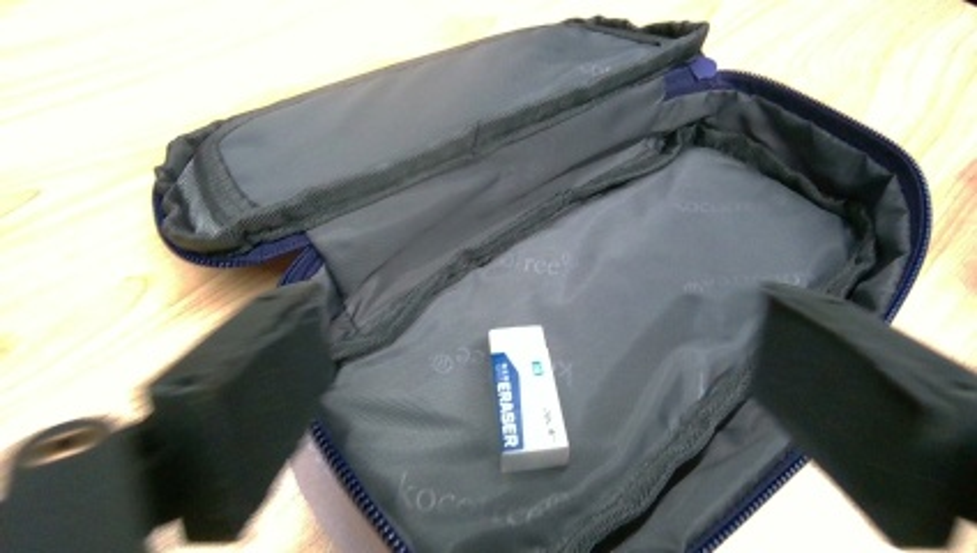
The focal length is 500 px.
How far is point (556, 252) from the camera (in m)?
0.188
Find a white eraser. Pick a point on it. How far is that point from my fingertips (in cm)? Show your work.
Where the fingertips would meet: at (531, 310), depth ≈ 11.4 cm
White eraser: at (531, 413), depth ≈ 14.1 cm
Ahead = object depth - fingertip depth = 14.1 - 11.4 = 2.7 cm
Right of the fingertips ≈ 0.2 cm
Down from the fingertips ≈ 3.1 cm
Total distance = sqrt(ahead^2 + right^2 + down^2) = sqrt(2.7^2 + 0.2^2 + 3.1^2) = 4.1 cm
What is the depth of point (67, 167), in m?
0.202
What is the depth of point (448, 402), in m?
0.152
